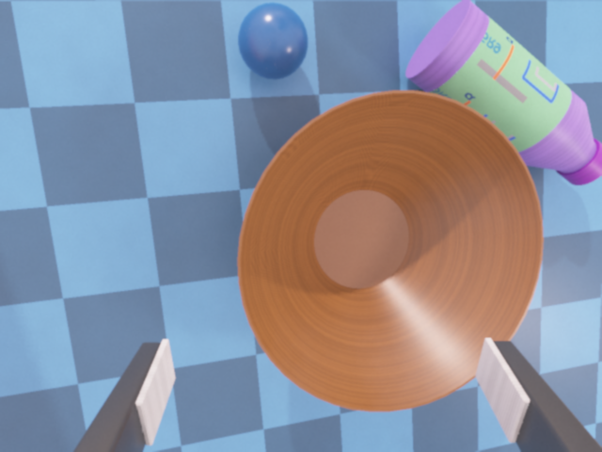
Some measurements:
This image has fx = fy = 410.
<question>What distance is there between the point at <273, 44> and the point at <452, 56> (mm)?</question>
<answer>Roughly 99 millimeters</answer>
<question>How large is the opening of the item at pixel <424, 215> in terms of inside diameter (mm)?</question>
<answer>Roughly 173 millimeters</answer>
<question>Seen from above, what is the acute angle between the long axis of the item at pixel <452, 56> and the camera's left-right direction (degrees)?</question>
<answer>Roughly 32 deg</answer>
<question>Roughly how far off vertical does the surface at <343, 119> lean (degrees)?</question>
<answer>Roughly 35 deg</answer>
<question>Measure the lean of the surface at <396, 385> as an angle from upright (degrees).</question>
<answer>Roughly 37 deg</answer>
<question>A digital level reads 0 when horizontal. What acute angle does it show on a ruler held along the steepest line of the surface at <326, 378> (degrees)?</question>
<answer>Roughly 53 deg</answer>
